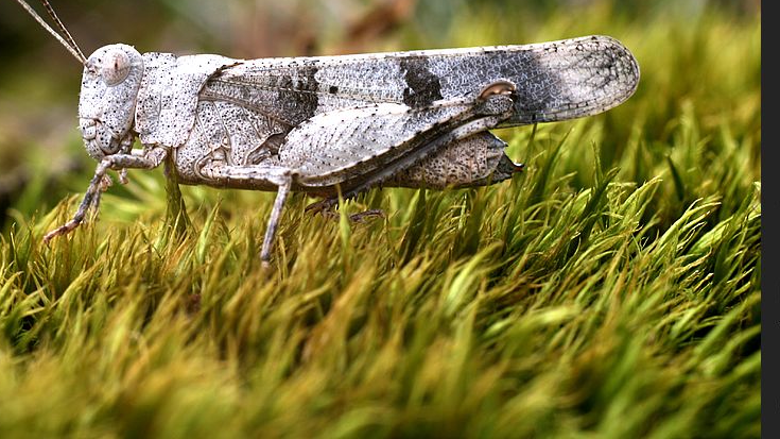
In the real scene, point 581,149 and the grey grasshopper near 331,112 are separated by 13 mm, point to point.
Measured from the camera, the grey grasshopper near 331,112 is 59 mm away.
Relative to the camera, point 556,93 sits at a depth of 58 mm.
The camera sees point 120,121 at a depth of 59 mm.
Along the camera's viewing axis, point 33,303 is 50 mm out.
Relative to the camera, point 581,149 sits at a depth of 63 mm.
